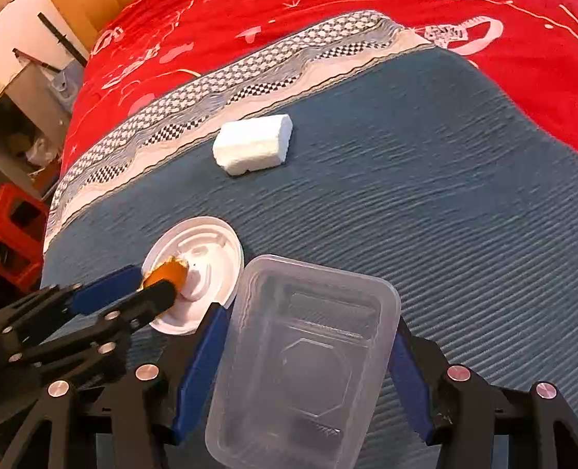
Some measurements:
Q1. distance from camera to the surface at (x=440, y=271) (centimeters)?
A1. Roughly 16.3 cm from the viewpoint.

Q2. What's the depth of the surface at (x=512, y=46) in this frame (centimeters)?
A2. Depth: 25.8 cm.

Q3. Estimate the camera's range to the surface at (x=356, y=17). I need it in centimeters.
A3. The depth is 38.2 cm.

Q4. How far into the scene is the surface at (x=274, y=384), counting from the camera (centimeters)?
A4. About 11.2 cm.

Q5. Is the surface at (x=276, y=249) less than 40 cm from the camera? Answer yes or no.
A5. Yes

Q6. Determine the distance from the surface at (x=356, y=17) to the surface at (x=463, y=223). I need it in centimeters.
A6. I'd say 37.6 cm.

